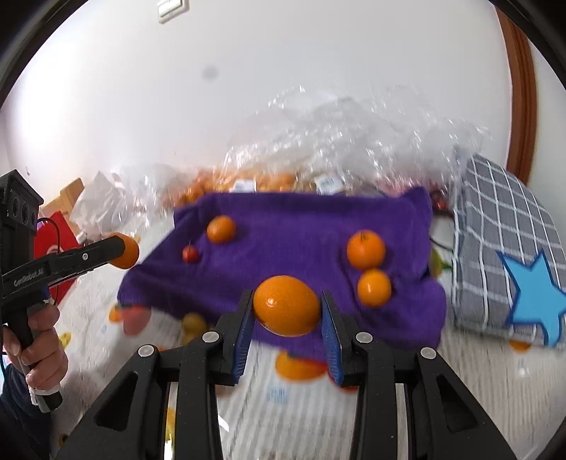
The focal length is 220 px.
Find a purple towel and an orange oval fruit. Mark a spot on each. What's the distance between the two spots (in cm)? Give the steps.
Purple towel: at (295, 235), depth ≈ 29.6 cm
Orange oval fruit: at (286, 305), depth ≈ 9.9 cm
Difference in the image plane ≈ 3.9 cm
Depth difference = 29.6 − 9.9 = 19.7 cm
Straight-line distance = √(difference in the image plane² + depth difference²) = √(3.9² + 19.7²) = 20.1 cm
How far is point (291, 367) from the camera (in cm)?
16.1
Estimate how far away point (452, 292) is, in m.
0.171
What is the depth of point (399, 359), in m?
0.067
